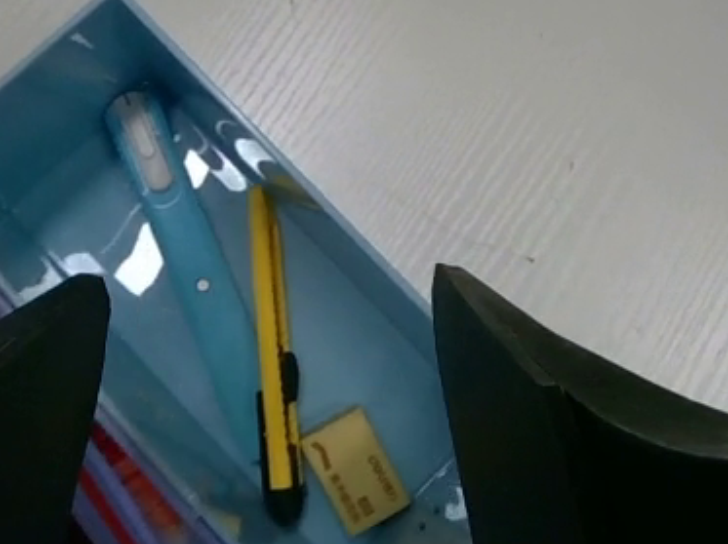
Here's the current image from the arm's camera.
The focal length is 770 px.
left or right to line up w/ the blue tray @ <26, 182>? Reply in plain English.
Measured against the claw, the blue tray @ <26, 182> lies left.

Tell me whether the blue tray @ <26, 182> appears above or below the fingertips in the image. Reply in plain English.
The blue tray @ <26, 182> appears above the fingertips in the image.

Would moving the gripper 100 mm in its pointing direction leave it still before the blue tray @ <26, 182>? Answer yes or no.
No

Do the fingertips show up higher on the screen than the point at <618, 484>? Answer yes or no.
Yes.

